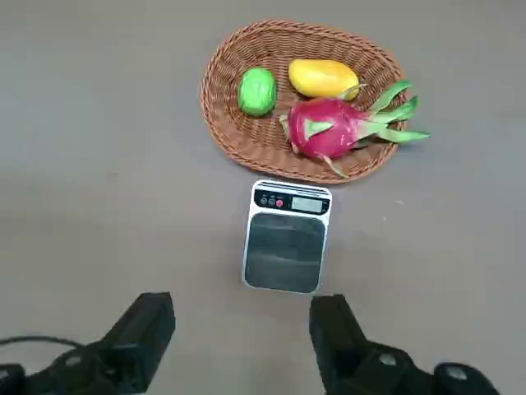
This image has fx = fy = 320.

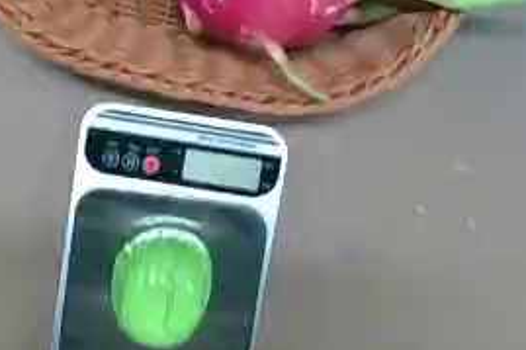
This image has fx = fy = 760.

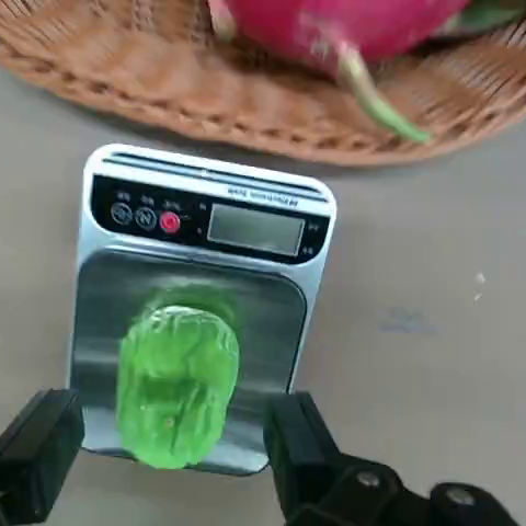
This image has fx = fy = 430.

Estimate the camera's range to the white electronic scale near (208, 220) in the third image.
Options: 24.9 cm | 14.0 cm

24.9 cm

